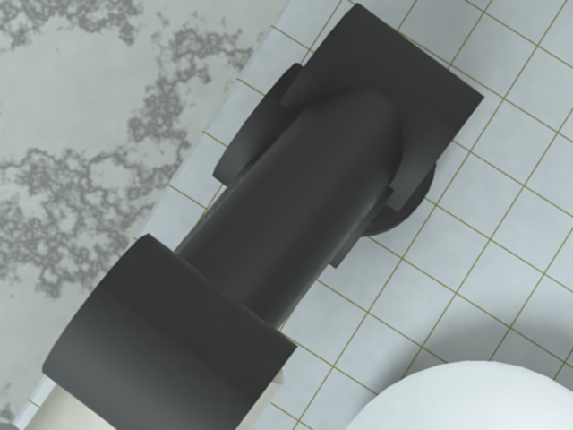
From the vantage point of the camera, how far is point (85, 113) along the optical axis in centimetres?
151.3

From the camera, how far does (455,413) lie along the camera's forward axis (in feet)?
2.741

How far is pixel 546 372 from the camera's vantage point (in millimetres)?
846

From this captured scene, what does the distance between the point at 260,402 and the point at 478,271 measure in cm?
21.7

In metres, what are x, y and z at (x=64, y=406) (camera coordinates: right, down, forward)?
(-0.081, 0.069, 0.658)

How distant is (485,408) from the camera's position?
2.738 feet

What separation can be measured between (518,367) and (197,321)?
0.326 meters

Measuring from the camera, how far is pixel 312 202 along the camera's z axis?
58.9cm

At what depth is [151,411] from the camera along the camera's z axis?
1.733 feet

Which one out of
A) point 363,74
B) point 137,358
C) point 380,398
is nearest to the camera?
point 137,358

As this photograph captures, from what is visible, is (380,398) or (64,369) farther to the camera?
(380,398)

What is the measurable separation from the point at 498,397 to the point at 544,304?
2.00 inches

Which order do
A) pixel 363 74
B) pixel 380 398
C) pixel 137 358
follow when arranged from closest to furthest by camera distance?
pixel 137 358 < pixel 363 74 < pixel 380 398

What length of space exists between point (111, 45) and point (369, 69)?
903 millimetres

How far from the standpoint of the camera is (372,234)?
83.4 centimetres

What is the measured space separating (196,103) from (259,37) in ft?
0.251

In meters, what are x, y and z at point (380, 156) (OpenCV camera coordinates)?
(0.032, -0.020, 0.622)

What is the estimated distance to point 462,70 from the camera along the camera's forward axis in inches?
33.74

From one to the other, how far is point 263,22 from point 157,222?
690 millimetres

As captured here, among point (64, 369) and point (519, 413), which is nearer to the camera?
point (64, 369)

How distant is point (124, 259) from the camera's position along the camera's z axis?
1.748 feet

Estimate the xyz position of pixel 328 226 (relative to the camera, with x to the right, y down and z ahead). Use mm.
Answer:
(14, 4, 591)
